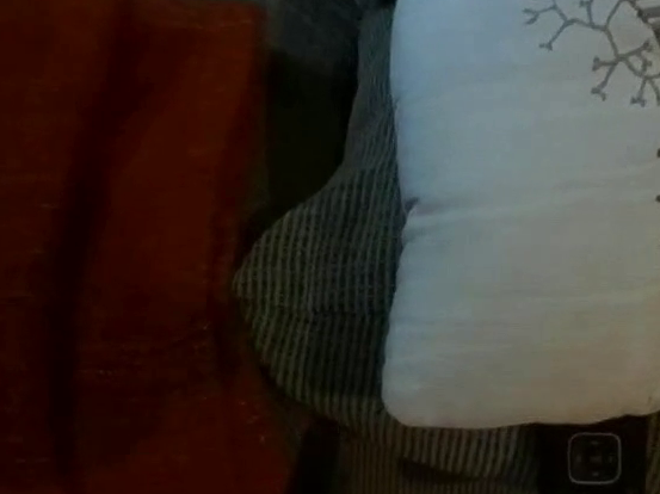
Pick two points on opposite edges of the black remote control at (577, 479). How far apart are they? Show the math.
Real size ≈ 5.2 cm
Edges: (538, 479), (645, 479)
Size in the image = 645 - 538 = 107 px
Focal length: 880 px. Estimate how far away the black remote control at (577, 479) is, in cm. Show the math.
Depth = focal length · real size / size in the image = 880 · 5.2 / 107 = 42.8 cm
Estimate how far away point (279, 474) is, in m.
0.44
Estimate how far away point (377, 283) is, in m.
0.44
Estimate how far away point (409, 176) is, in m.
0.39
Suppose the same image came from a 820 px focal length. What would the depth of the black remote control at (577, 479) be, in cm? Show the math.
Depth = focal length · real size / size in the image = 820 · 5.2 / 107 = 39.9 cm
